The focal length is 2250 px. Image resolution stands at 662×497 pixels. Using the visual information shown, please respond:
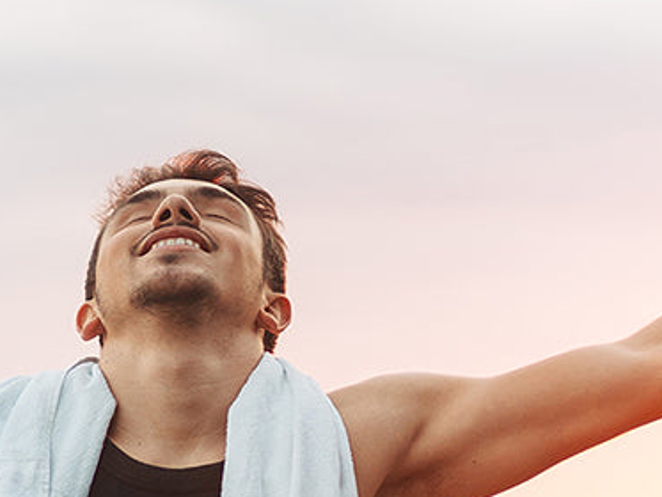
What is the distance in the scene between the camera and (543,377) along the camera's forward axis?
3391mm

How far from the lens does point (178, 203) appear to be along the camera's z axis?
11.4 feet

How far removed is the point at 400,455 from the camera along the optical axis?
339 cm

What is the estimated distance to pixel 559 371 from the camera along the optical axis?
340cm

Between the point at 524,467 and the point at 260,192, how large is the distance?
0.72 m

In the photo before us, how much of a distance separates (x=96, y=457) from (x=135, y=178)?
27.0 inches

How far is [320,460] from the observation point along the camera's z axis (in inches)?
127

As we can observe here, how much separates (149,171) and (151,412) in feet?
1.96

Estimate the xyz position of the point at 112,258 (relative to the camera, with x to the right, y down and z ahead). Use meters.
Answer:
(-0.33, 0.01, 3.44)

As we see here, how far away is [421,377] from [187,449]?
0.40m

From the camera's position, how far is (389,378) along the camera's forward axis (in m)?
3.48

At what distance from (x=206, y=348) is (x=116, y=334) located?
154 millimetres

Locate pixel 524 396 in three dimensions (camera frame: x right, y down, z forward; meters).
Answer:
(0.29, 0.22, 3.37)

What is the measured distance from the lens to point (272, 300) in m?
3.69

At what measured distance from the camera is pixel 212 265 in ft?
11.1

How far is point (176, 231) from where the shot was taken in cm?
342

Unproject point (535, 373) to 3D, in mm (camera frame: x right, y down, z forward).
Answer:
(305, 188, 3398)

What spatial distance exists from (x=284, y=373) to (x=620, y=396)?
50 cm
